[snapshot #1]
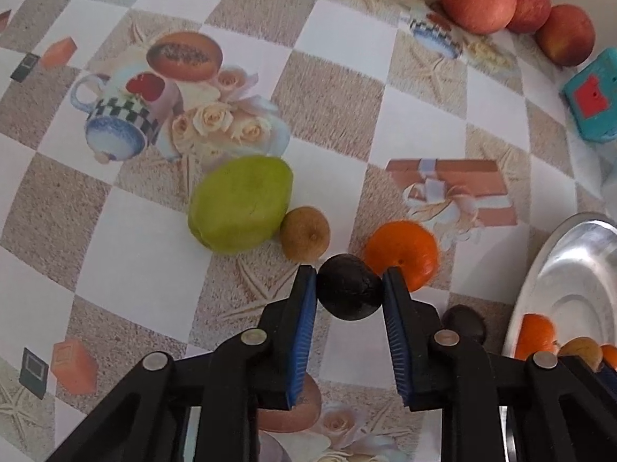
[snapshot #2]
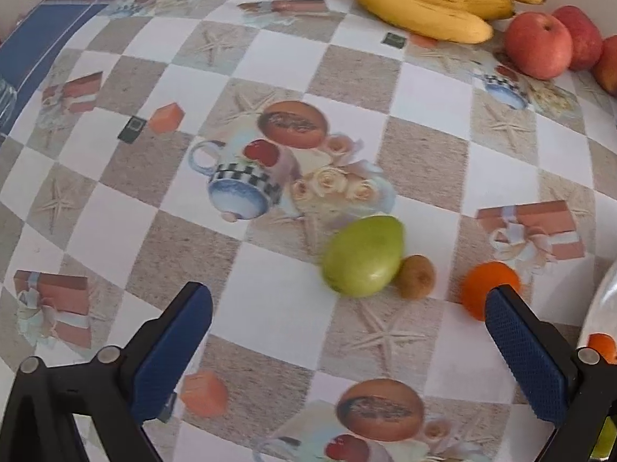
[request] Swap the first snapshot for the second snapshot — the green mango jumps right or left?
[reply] Right
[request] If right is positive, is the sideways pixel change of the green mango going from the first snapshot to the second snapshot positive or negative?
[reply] Positive
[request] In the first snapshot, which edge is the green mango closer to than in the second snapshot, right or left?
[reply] Left
